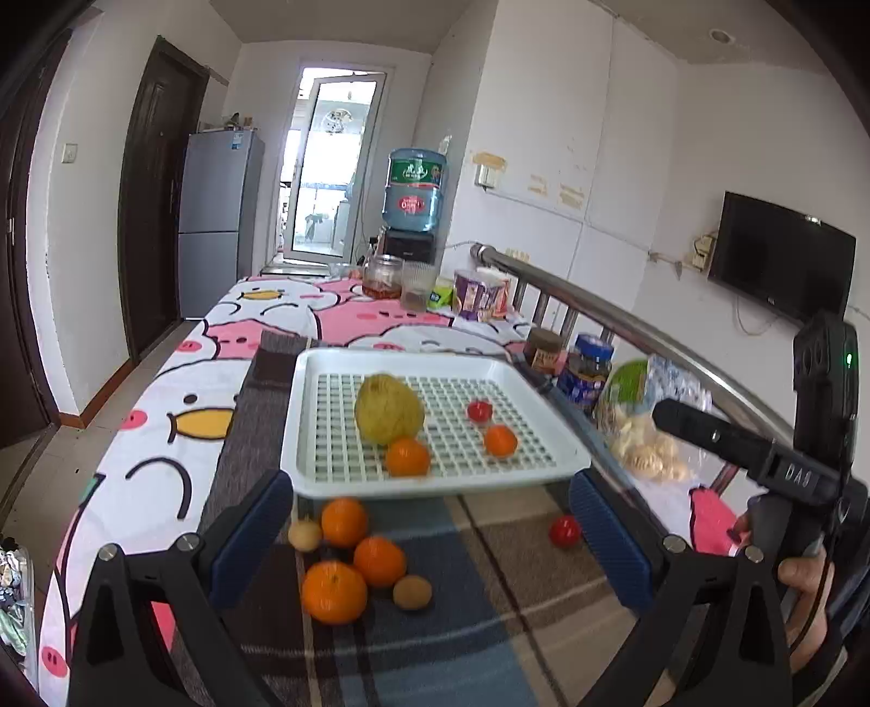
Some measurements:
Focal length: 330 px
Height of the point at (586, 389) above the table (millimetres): 46
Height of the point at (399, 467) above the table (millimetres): 32
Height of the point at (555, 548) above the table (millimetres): 0
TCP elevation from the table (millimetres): 150
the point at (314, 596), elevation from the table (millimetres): 32
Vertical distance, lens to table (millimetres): 240
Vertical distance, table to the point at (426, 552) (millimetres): 0
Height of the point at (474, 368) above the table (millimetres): 21
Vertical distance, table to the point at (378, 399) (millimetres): 73
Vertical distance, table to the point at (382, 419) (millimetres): 57
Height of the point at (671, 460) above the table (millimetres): 31
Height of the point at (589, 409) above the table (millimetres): 16
